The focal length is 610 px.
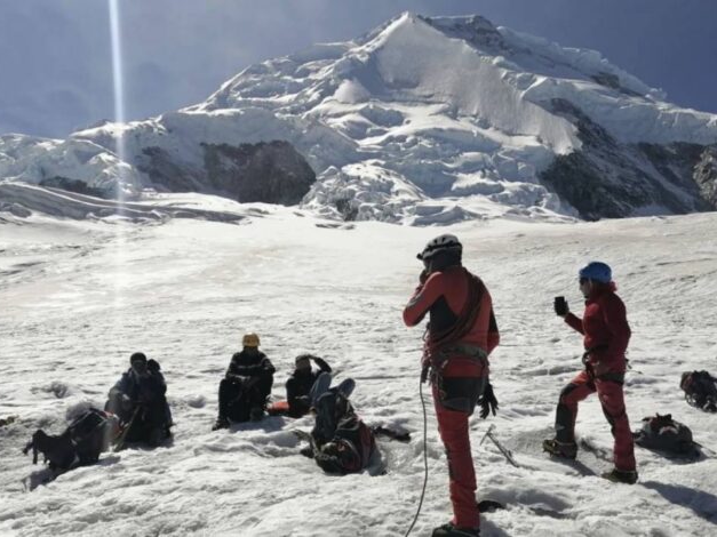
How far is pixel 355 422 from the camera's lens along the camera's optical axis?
630cm

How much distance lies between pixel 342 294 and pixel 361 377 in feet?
54.0

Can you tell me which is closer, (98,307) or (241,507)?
(241,507)

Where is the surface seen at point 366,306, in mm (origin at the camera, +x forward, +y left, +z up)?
(22765, -300, -1443)

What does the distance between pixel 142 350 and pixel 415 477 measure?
36.1 ft

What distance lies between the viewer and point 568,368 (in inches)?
429

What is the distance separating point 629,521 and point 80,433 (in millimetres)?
5601

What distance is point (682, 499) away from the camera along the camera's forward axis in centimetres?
501

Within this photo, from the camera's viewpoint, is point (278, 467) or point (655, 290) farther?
point (655, 290)

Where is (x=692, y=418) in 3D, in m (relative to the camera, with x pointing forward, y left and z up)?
(7.54, -4.16, -1.87)

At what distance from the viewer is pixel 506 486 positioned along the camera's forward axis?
5.17 m

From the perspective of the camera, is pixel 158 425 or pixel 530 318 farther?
pixel 530 318

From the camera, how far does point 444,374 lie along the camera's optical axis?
448 centimetres

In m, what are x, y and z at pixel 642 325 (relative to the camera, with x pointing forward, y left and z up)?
(16.68, -7.81, -1.56)

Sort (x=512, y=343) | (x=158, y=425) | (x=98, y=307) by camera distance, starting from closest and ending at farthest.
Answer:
(x=158, y=425), (x=512, y=343), (x=98, y=307)

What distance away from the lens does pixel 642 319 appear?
1779 centimetres

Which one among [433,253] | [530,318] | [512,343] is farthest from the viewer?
[530,318]

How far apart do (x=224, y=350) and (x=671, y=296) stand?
15335 mm

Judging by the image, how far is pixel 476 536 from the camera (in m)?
4.33

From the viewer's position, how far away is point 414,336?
630 inches

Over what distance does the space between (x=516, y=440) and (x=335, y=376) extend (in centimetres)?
515

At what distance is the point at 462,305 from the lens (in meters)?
4.44

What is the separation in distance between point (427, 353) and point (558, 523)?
63.6 inches
